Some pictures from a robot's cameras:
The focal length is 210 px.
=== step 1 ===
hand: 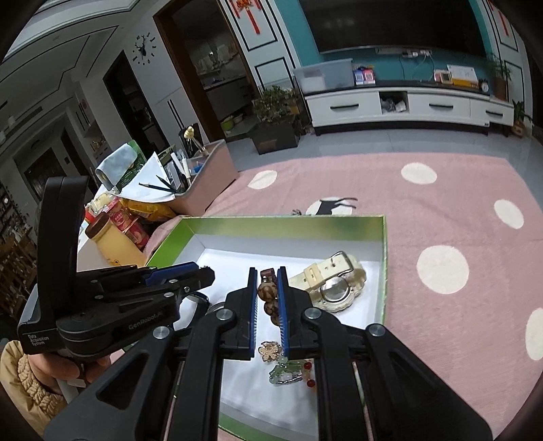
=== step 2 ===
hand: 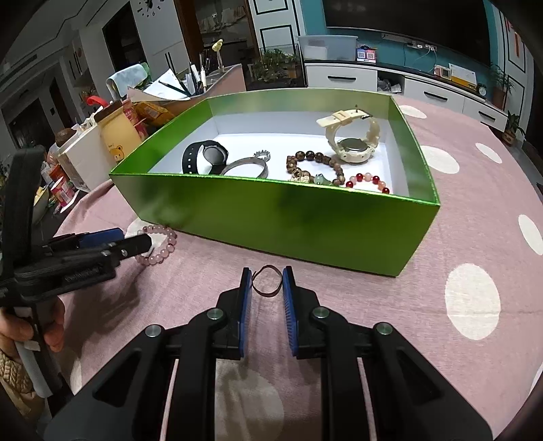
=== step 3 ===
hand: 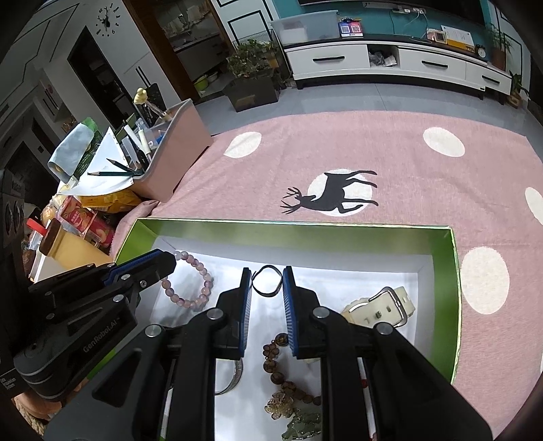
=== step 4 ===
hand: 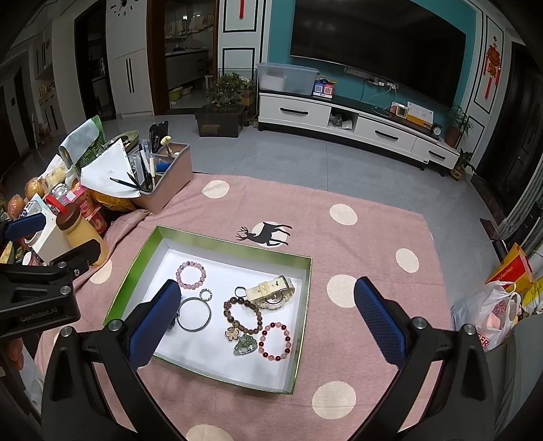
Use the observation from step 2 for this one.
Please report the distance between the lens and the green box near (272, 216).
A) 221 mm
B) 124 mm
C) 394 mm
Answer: B
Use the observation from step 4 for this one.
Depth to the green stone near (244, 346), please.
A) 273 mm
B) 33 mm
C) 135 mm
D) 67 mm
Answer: A
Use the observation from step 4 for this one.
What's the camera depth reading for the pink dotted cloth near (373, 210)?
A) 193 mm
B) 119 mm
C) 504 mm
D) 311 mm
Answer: C
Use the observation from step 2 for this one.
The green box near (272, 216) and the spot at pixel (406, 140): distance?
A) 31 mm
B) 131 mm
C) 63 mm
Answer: B
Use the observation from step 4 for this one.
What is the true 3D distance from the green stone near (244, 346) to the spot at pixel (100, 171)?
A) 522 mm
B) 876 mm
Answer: A
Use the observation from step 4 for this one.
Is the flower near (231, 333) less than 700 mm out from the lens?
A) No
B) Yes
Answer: B
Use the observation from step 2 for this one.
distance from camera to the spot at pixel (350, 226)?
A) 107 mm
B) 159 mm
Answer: A
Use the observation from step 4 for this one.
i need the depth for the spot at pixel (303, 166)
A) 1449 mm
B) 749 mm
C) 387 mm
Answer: A
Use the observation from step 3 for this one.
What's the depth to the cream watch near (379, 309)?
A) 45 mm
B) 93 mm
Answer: B
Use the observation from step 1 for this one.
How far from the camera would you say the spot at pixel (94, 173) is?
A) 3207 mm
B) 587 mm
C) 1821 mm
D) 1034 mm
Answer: A
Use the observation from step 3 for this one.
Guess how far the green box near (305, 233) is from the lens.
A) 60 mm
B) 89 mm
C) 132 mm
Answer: C
